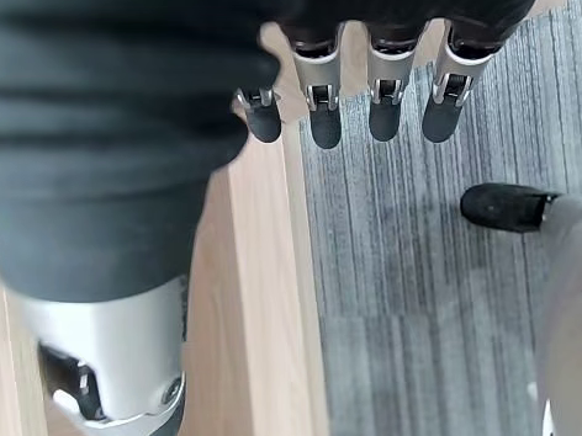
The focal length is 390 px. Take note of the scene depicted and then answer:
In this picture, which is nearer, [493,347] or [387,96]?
[387,96]

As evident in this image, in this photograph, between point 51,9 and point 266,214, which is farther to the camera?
point 266,214

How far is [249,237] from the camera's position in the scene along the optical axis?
0.676m

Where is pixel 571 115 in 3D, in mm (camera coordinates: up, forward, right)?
(141, 524, 385)

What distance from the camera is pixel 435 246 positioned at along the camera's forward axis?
603 mm

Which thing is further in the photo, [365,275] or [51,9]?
[365,275]

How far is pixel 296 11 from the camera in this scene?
0.217 feet

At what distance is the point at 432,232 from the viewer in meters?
0.605

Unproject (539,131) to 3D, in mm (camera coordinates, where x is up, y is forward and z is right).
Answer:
(123, 540, 351)

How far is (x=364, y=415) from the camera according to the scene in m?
0.653

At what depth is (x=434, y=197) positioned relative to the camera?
0.605 metres

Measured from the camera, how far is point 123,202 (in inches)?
1.92

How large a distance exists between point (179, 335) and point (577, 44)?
26.17 inches

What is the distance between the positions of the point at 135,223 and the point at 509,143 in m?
0.617

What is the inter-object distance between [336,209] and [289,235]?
9.9cm

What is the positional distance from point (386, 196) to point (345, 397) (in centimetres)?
35.1

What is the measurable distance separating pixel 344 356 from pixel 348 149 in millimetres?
358

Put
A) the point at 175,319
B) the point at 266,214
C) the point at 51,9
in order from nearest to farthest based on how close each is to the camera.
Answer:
1. the point at 51,9
2. the point at 175,319
3. the point at 266,214

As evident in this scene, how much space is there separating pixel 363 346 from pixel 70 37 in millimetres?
674

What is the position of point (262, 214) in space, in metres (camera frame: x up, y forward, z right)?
(0.005, 0.667, -0.048)

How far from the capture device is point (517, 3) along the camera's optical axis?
80 millimetres

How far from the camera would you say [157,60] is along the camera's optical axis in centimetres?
4.6

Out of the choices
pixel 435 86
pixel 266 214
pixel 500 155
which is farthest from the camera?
pixel 266 214
